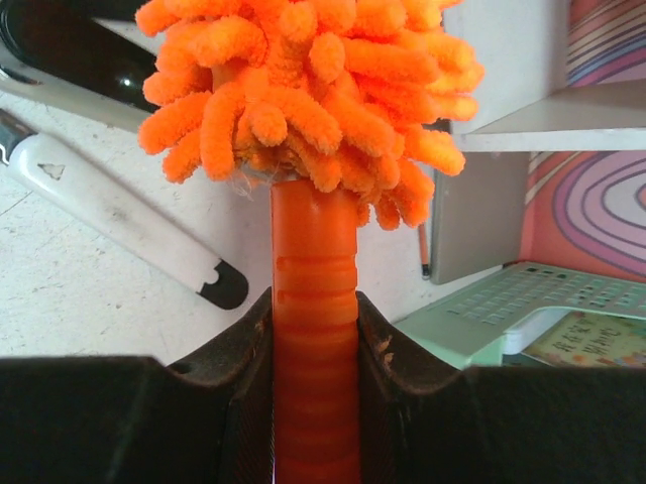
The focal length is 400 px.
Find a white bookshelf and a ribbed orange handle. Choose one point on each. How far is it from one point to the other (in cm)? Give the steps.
White bookshelf: at (530, 113), depth ~ 25.1 cm
Ribbed orange handle: at (313, 222), depth ~ 10.3 cm
Offset across the image ~ 15.5 cm
Depth offset = 25.1 - 10.3 = 14.8 cm
Total distance = sqrt(offset across the image**2 + depth offset**2) = sqrt(15.5**2 + 14.8**2) = 21.4 cm
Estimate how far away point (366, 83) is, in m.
0.10
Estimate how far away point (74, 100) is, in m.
0.20
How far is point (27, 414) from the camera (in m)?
0.03
